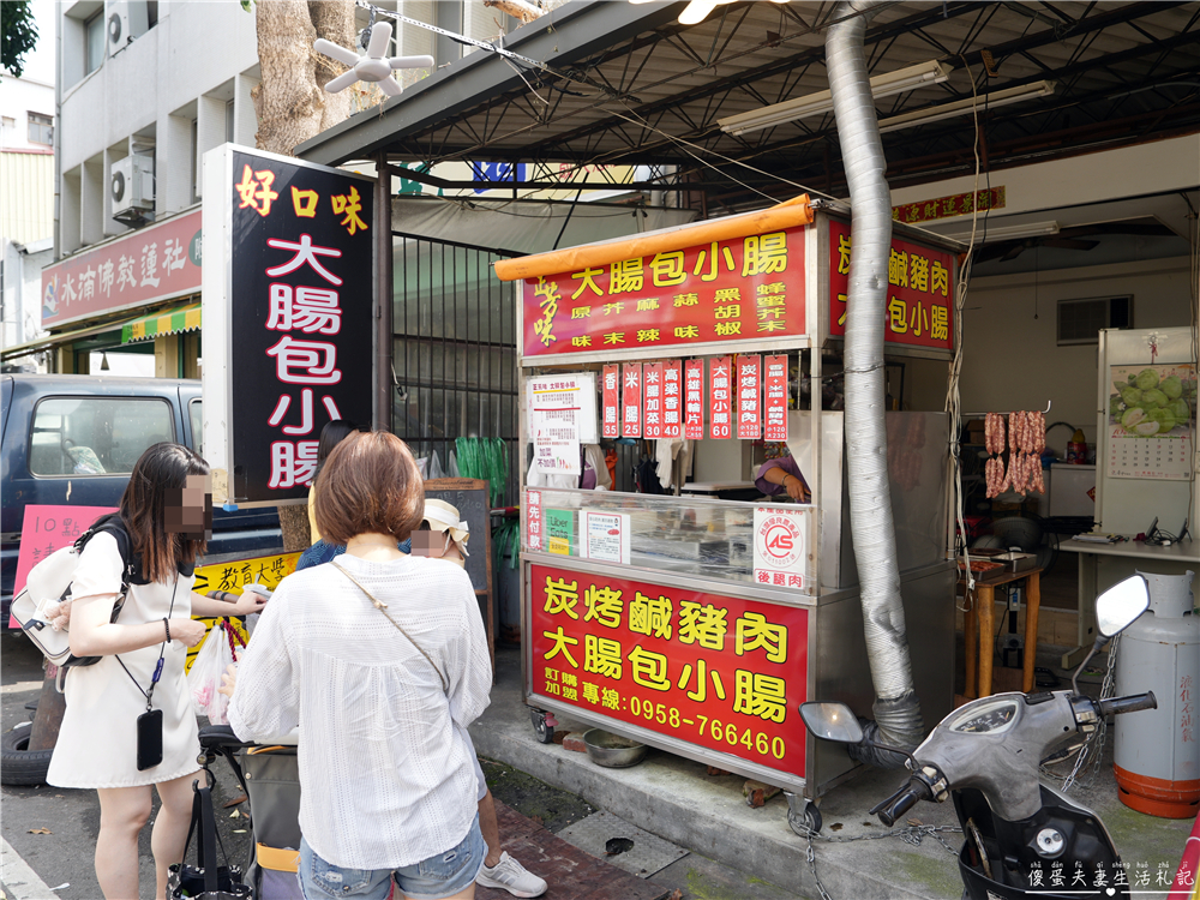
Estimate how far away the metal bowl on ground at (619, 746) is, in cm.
441.4
